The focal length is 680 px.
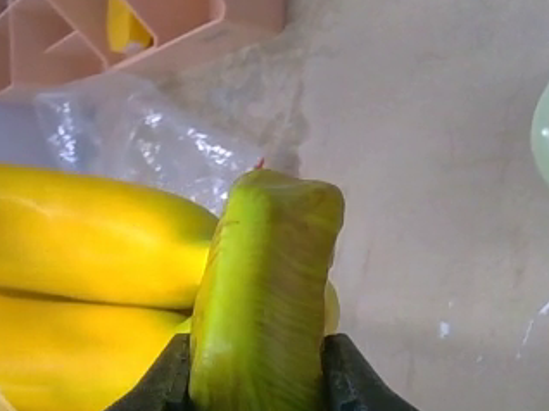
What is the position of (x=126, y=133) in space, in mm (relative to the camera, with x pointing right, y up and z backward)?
(-102, 49, -477)

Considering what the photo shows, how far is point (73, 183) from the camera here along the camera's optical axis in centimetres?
18.0

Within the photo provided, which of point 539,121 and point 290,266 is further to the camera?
point 539,121

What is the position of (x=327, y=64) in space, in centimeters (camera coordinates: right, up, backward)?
(2.9, 7.6, -38.1)

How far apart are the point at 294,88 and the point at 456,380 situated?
191mm

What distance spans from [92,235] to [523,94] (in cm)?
19.2

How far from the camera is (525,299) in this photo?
27.8 cm

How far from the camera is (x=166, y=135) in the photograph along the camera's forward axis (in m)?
0.46

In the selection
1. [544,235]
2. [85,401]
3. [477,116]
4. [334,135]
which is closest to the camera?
[85,401]

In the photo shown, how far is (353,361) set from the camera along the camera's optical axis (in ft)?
0.40

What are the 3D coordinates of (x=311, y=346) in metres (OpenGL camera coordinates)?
(0.007, -0.025, -0.121)

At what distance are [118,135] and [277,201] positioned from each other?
1.218 feet

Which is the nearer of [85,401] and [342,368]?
[342,368]

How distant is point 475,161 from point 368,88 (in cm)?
7.8

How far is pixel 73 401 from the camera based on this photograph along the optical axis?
16.4 cm

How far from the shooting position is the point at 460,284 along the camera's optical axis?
12.03 inches

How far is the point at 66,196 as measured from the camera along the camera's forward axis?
0.18 meters

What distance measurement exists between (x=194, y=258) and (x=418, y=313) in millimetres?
182

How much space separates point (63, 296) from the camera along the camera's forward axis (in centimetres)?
17.6

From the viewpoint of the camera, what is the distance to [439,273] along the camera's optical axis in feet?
1.03

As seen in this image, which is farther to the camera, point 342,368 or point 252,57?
point 252,57

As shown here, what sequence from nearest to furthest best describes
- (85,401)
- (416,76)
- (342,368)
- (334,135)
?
1. (342,368)
2. (85,401)
3. (416,76)
4. (334,135)

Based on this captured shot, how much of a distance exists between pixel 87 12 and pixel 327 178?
23.7 cm
